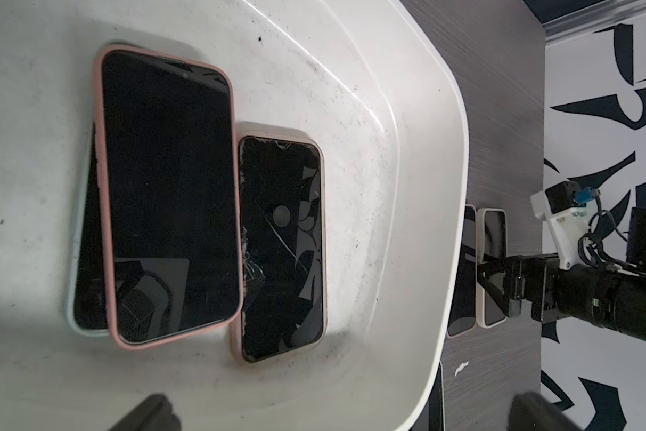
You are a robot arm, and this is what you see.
[request] Before the grasp: does the top phone at <165, 119> fit within a 4 centimetres grip aperture? Format: JSON
[reply] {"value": false}
[request] From this vantage point, how far off is the pink-cased phone at <115, 46>, in centimeters? Format: JSON
[reply] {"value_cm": 18.3}
